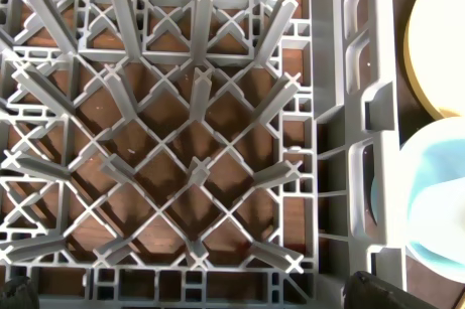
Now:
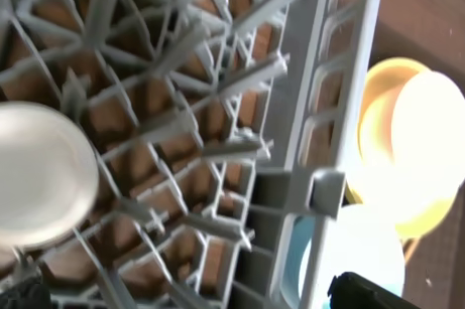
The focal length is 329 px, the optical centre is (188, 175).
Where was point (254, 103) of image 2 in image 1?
[301, 61]
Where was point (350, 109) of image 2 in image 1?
[378, 15]
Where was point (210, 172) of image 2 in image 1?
[268, 133]
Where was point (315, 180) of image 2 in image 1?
[366, 101]
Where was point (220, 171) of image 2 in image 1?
[277, 129]
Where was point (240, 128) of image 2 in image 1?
hidden
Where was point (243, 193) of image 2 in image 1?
[309, 146]
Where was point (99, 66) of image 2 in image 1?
[146, 70]
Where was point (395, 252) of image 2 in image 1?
out of view
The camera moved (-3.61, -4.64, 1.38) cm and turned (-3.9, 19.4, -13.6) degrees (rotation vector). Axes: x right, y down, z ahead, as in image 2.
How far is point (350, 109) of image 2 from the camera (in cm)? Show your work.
In image 1: (378, 15)
Lens distortion: small
Corrected for the turn = (378, 15) rotated by (3.9, -19.4, 13.6) degrees = (283, 43)
Shift in x = 283 - 350 = -67 px
Pixels from centre = 283 - 188 = 95 px
Depth = (focal length * move right - pixels from centre * move ahead) / shift = (329 * (-3.61) - 95 * 1.38) / (-67) = (-1187.69 - 131.1) / (-67) = -1318.79 / (-67) = 19.7 cm
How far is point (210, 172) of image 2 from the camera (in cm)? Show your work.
In image 1: (268, 133)
Lens distortion: small
Corrected for the turn = (268, 133) rotated by (3.9, -19.4, 13.6) degrees = (166, 118)
Shift in y = 118 - 172 = -54 px
Pixels from centre = 118 - 175 = -57 px
Depth = (focal length * move down - pixels from centre * move ahead) / shift = (329 * (-4.64) - (-57) * 1.38) / (-54) = (-1526.56 - (-78.66)) / (-54) = -1447.9 / (-54) = 26.8 cm
